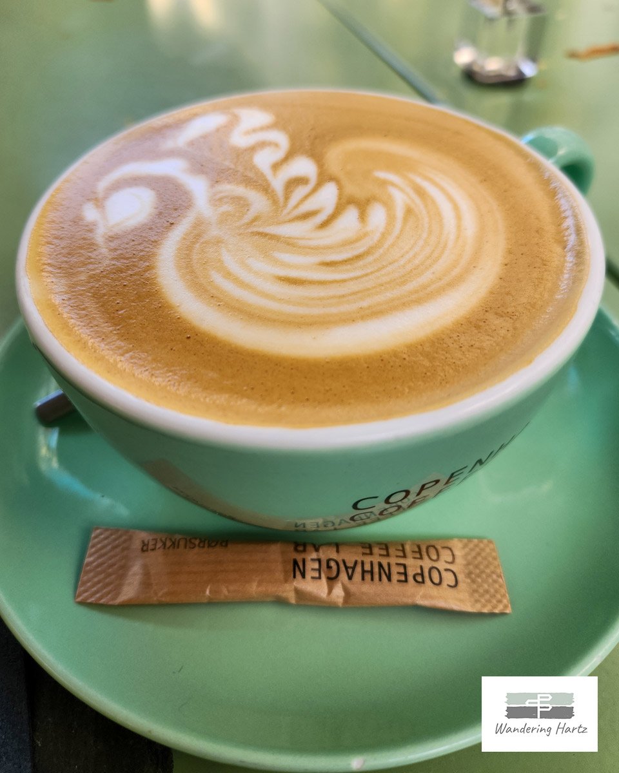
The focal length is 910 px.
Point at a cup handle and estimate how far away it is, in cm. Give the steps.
Location: (564, 153)
Edge pixels: (533, 129), (592, 177)
Apparent size = √((592 − 533)² + (177 − 129)²) = 76 px
True size ≈ 1.9 cm
Depth = focal length × true size ÷ apparent size = 910 × 1.9 ÷ 76 = 22.8 cm
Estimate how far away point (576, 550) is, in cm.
18.0
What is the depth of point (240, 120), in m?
0.219
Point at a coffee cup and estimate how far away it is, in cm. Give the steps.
Location: (314, 299)
Edge pixels: (26, 313), (602, 281)
Apparent size = √((602 − 26)² + (313 − 281)²) = 577 px
True size ≈ 10.7 cm
Depth = focal length × true size ÷ apparent size = 910 × 10.7 ÷ 577 = 16.9 cm
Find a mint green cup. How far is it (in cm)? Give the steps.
Location: (342, 451)
Edge pixels: (138, 464), (579, 344)
Apparent size = √((579 − 138)² + (464 − 344)²) = 457 px
True size ≈ 7.6 cm
Depth = focal length × true size ÷ apparent size = 910 × 7.6 ÷ 457 = 15.1 cm
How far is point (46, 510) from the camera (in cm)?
18.9
